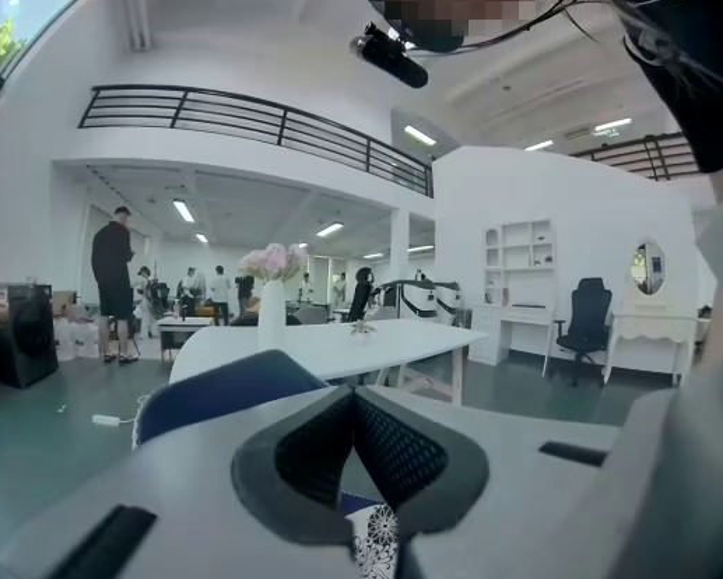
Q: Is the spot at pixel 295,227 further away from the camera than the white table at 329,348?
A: Yep
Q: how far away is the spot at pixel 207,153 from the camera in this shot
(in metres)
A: Close to 1.79 m.
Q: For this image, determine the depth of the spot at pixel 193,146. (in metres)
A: Close to 1.69 m.
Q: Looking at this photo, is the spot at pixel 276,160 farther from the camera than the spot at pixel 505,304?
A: Nope
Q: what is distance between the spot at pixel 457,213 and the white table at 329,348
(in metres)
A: Estimated: 3.54 m.
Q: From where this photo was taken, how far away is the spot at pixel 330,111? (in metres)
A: The camera is 2.86 m from the spot at pixel 330,111.
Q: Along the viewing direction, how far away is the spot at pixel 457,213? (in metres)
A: Somewhere near 3.33 m.
